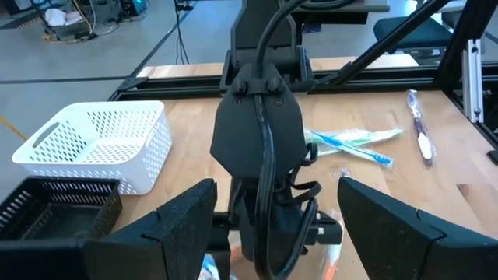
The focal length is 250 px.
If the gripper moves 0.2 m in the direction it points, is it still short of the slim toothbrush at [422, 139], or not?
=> yes
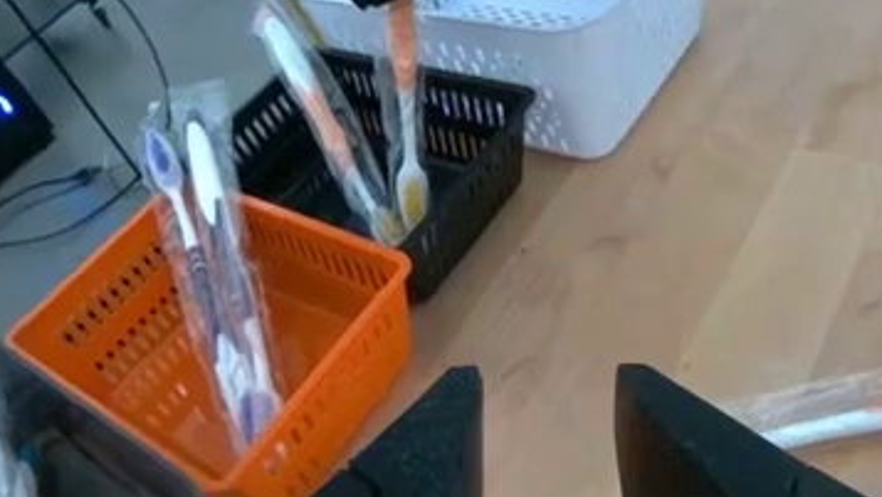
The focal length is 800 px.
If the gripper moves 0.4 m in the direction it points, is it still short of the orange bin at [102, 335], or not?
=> no
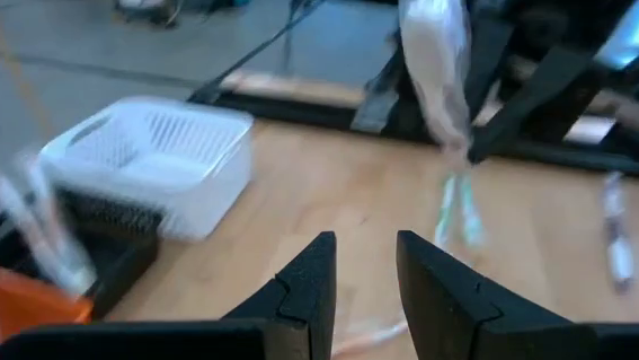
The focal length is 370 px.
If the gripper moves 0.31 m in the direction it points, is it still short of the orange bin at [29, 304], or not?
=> no
